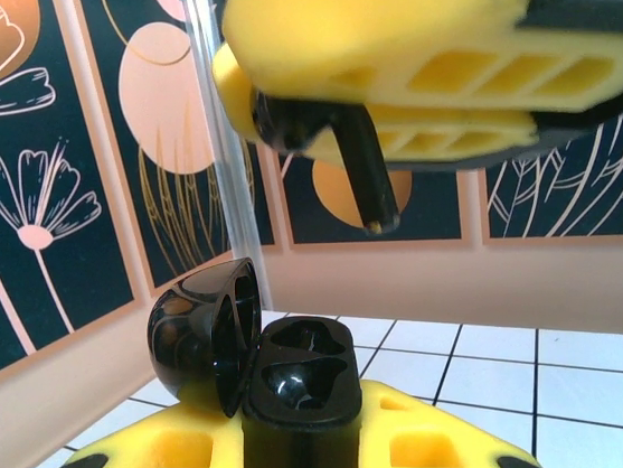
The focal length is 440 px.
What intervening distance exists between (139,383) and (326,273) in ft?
1.224

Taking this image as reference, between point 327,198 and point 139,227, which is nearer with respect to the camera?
point 139,227

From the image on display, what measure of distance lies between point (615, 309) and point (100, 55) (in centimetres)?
81.9

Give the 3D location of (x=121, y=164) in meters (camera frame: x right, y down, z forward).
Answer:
(-0.284, -0.104, 0.650)

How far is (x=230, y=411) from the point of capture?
7.0cm

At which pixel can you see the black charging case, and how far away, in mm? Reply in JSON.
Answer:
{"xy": [300, 394], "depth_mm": 78}

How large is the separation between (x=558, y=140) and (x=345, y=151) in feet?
0.191

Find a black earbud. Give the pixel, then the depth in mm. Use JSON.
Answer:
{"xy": [366, 165], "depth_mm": 69}

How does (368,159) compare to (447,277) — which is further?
(447,277)

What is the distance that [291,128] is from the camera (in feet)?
0.219

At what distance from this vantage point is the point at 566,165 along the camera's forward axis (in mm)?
618

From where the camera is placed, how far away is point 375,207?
0.226 feet

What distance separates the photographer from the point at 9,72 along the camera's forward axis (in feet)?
1.687

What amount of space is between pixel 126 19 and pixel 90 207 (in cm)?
30.0

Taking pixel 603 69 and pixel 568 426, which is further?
pixel 568 426

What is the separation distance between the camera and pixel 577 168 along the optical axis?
2.012ft

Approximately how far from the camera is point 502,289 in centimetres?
69.8

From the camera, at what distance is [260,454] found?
0.219 ft

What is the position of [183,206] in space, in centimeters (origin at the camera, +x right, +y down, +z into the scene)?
(-22.2, -4.8, 76.3)
